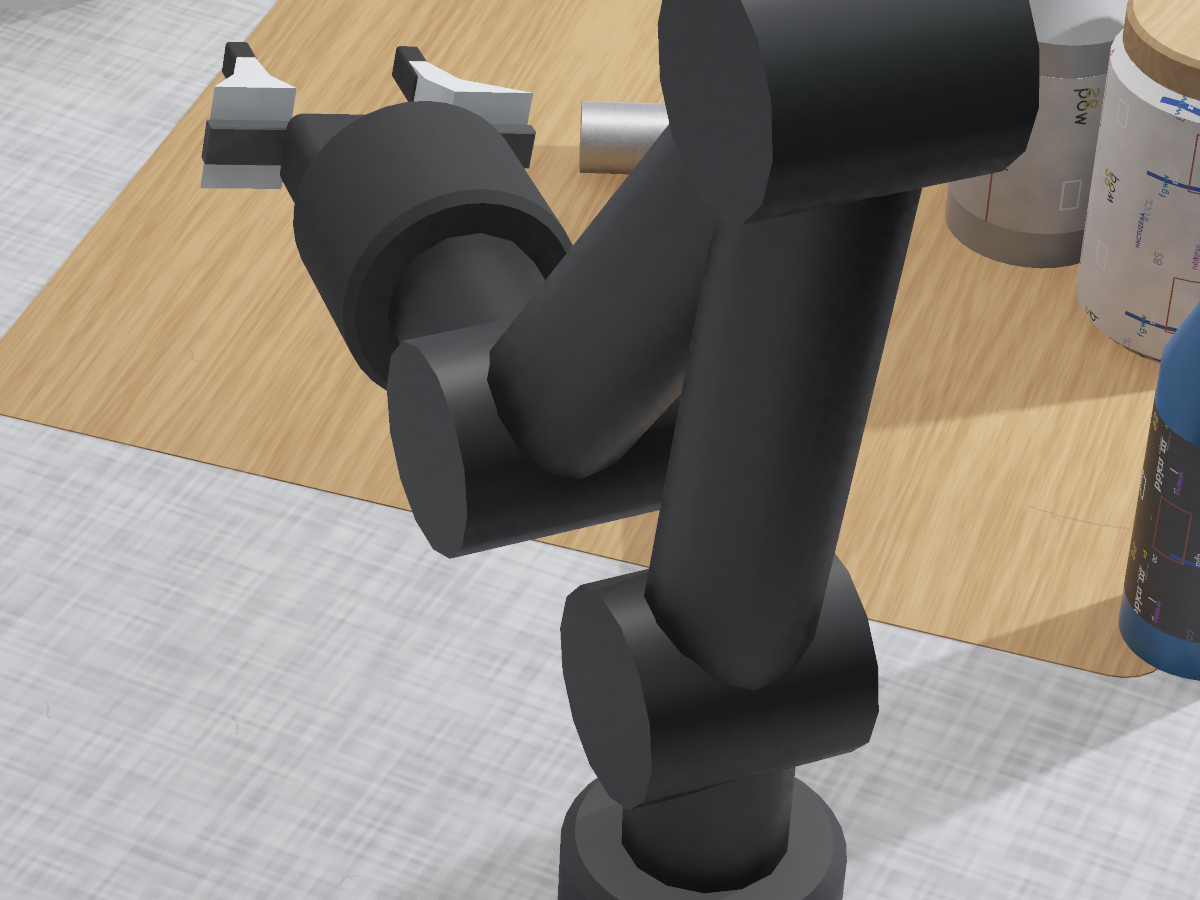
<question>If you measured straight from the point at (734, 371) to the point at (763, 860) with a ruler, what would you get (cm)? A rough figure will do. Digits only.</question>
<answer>18</answer>
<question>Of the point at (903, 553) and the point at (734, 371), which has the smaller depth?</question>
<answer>point at (734, 371)</answer>
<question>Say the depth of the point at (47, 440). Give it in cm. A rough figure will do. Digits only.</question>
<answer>122</answer>
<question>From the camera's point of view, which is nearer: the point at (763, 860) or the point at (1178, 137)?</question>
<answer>point at (763, 860)</answer>
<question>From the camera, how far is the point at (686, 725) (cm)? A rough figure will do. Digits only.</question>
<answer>95</answer>
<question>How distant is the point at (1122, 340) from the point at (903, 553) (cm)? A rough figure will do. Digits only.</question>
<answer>14</answer>
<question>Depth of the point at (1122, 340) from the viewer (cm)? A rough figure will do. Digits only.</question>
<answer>128</answer>
